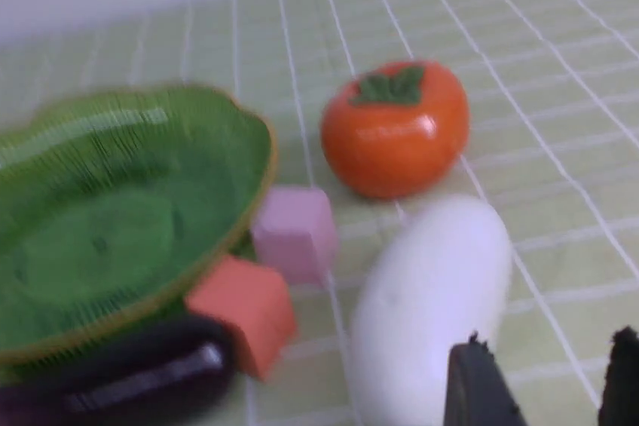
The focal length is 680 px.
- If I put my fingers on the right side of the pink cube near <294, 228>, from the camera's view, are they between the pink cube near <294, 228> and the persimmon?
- yes
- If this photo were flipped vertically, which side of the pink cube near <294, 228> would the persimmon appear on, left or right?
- right
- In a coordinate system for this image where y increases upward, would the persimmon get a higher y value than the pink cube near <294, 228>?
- yes
